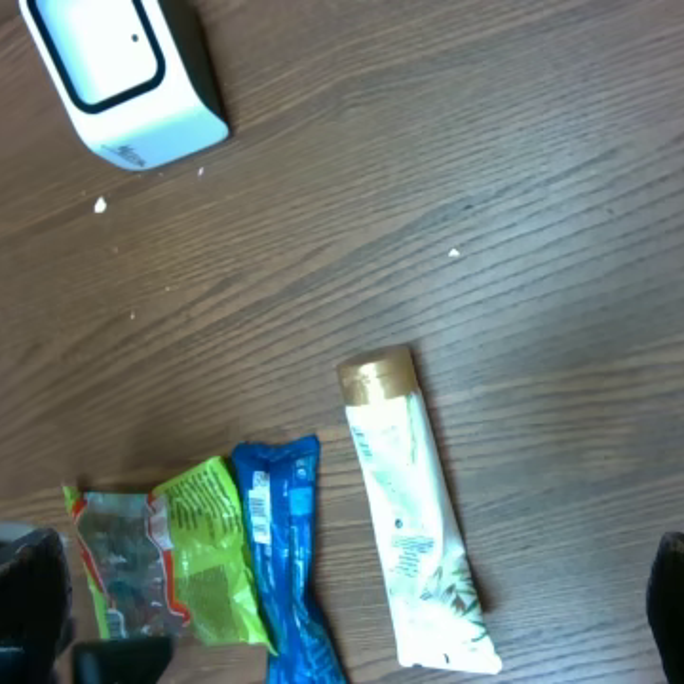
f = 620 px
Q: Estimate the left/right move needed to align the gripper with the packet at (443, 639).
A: 5.4 cm to the right
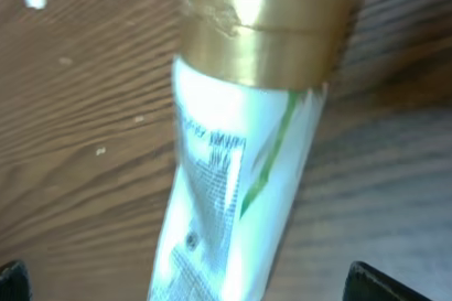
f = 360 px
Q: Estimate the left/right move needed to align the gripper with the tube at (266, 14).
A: 2.1 cm to the right
